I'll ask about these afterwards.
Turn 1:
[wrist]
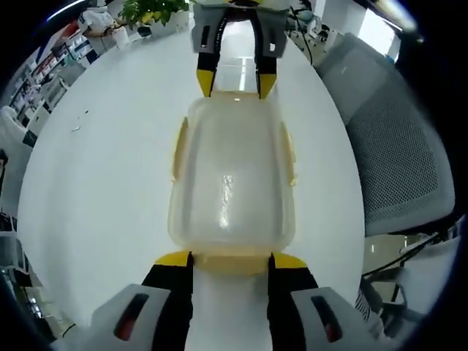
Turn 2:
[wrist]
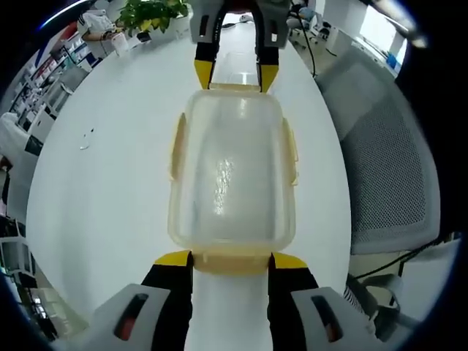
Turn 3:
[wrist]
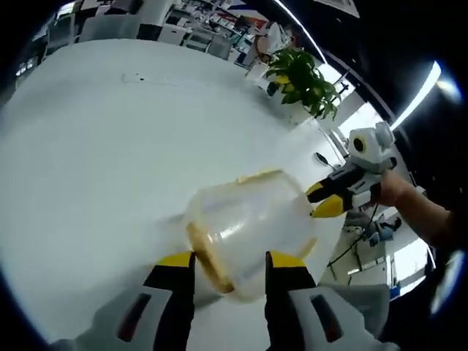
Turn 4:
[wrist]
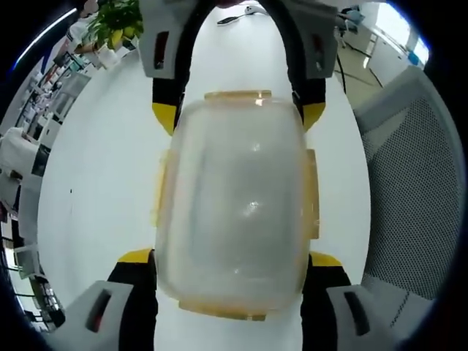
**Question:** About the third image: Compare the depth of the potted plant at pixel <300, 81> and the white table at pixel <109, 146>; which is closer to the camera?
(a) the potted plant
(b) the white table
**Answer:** (b)

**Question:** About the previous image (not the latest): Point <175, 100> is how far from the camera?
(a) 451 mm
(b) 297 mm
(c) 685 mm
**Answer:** (b)

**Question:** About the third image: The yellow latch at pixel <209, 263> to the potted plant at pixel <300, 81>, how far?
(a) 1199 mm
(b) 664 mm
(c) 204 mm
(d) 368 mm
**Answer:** (b)

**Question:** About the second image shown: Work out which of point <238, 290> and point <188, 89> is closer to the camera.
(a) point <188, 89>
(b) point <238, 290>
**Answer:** (b)

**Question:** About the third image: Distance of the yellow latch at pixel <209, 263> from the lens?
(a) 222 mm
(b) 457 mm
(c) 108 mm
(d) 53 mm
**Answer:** (c)

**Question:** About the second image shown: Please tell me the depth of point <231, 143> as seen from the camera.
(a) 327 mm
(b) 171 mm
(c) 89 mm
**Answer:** (b)

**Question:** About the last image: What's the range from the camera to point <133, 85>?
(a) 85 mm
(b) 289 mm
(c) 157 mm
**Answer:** (b)

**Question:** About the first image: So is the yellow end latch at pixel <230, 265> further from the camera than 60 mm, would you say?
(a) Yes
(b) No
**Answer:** (a)

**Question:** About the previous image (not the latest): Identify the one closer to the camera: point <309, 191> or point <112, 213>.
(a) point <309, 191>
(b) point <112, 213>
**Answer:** (b)

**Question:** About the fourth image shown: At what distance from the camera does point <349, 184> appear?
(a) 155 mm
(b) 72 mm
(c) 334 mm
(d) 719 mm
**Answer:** (a)

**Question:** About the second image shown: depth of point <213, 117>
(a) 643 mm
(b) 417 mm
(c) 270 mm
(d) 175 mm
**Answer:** (d)

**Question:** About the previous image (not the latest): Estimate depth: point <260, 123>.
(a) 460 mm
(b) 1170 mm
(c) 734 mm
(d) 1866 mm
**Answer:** (a)

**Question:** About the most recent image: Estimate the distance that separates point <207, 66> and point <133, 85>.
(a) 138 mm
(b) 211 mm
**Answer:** (b)

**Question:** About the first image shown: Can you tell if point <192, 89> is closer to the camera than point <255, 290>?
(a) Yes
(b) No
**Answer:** (b)

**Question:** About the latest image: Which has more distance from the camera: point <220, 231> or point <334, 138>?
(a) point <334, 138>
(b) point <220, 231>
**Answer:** (a)

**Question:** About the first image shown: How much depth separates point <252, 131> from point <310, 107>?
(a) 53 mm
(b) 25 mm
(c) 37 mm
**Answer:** (a)

